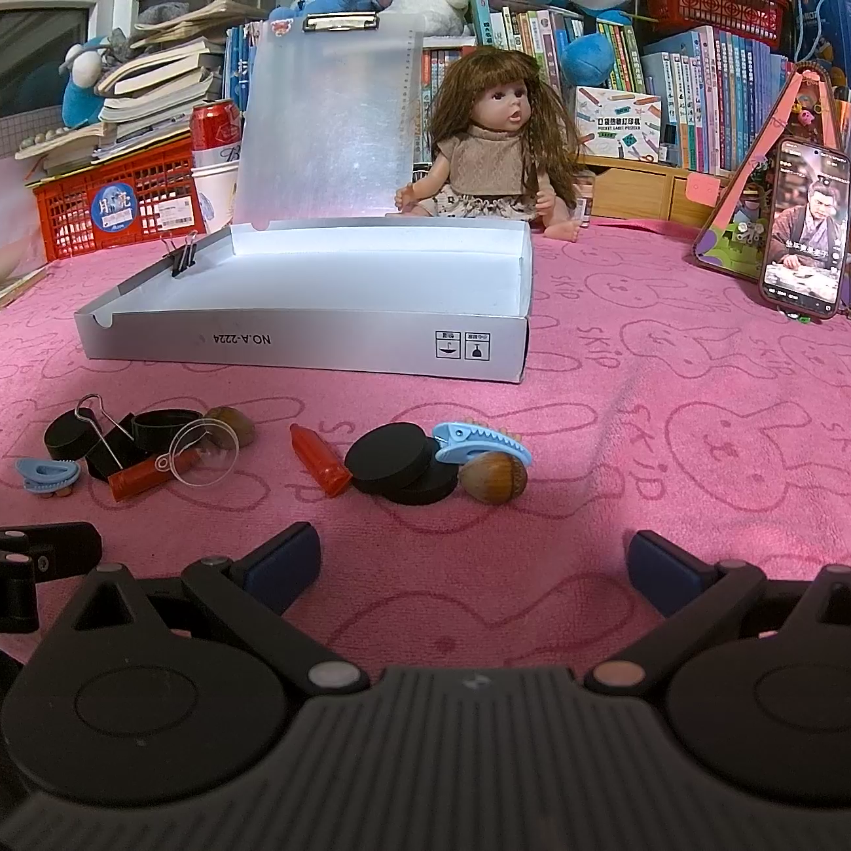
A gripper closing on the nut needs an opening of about 2.2 cm.
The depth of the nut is 17.2 cm.
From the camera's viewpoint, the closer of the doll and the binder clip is the binder clip.
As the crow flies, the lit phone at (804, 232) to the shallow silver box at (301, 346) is 42.4 cm.
